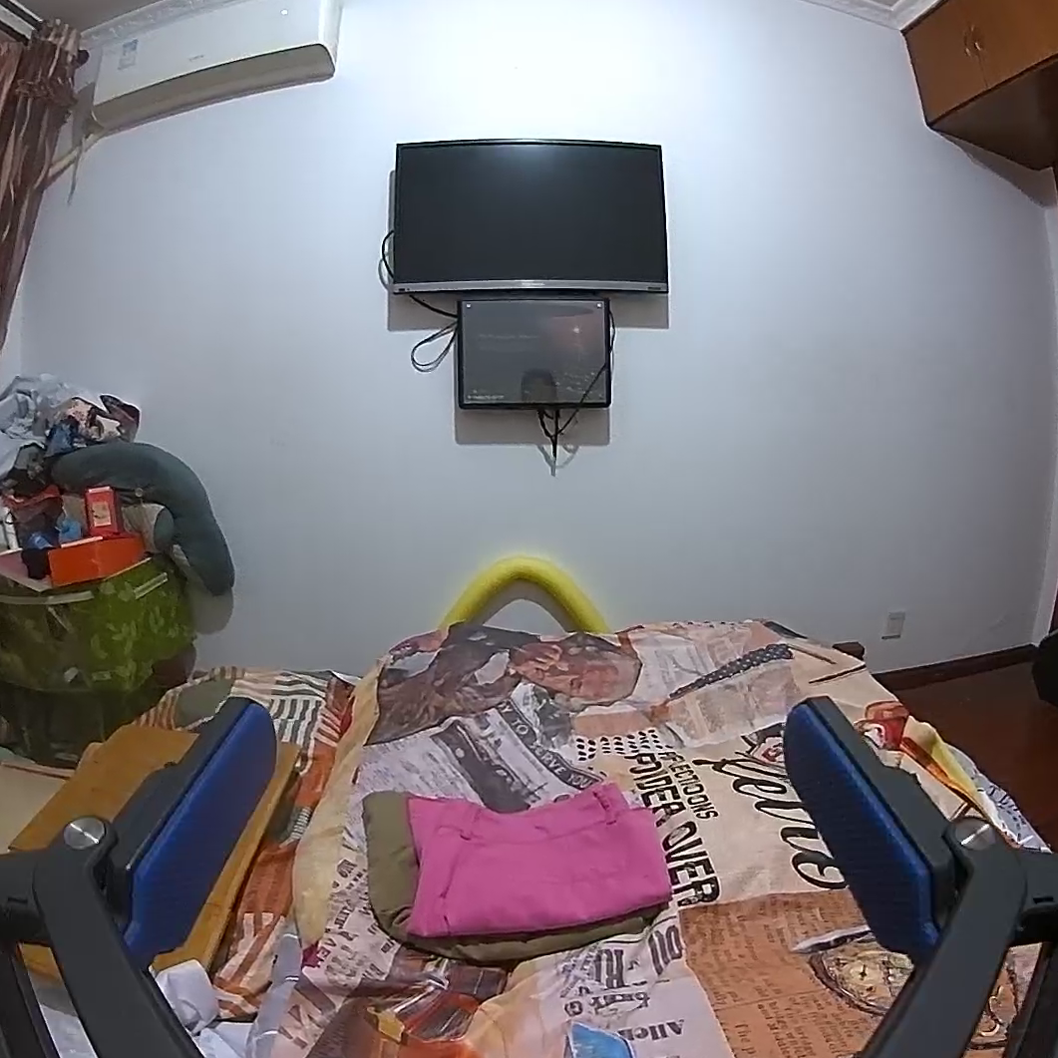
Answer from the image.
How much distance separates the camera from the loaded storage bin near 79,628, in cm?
About 119.6 cm from the camera.
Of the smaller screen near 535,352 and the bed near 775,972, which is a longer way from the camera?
The smaller screen is further.
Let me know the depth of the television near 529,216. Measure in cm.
146.9 cm, roughly.
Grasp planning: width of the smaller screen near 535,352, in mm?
It's about 404 mm across.
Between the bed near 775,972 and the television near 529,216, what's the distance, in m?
approx 1.622 m
